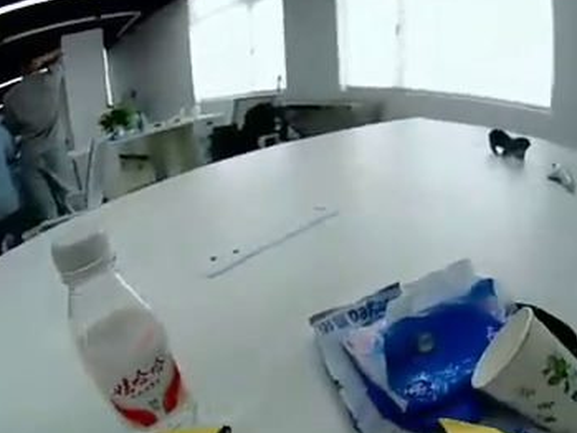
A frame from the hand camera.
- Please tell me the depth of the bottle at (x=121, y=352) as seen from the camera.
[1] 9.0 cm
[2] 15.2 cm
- [2] 15.2 cm
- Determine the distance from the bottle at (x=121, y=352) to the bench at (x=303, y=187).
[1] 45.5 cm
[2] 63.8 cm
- [2] 63.8 cm
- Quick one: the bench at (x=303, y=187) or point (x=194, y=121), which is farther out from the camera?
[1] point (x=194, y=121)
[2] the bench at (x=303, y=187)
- [1] point (x=194, y=121)
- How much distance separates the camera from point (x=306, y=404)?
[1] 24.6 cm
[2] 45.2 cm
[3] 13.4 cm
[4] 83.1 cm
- [1] 24.6 cm
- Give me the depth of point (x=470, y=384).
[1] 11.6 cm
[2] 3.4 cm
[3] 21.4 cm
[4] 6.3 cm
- [3] 21.4 cm
